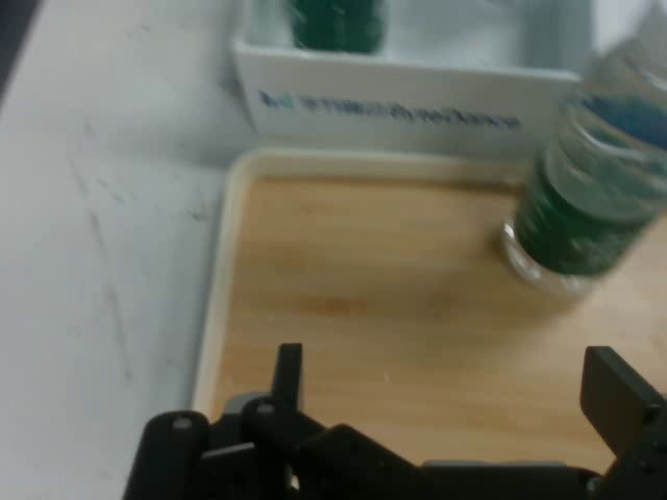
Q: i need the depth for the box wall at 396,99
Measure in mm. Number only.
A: 361
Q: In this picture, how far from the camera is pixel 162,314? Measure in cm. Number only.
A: 37.0
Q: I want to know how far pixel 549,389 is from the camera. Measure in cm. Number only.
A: 34.2
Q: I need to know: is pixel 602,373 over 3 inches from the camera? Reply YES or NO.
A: YES.
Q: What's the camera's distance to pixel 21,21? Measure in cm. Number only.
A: 46.5
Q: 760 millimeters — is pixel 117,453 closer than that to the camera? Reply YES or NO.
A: YES.
